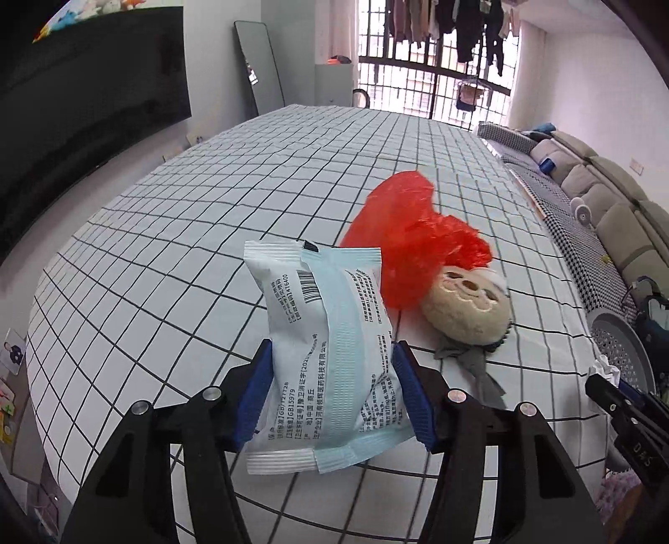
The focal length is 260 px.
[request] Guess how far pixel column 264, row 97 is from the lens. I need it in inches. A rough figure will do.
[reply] 68 in
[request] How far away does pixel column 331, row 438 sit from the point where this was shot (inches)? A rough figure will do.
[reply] 4 in
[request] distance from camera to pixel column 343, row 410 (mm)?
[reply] 93 mm
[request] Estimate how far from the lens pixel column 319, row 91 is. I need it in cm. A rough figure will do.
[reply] 183 cm
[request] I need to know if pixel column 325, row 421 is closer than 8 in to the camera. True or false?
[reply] True
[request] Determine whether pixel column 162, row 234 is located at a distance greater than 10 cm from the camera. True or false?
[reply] True
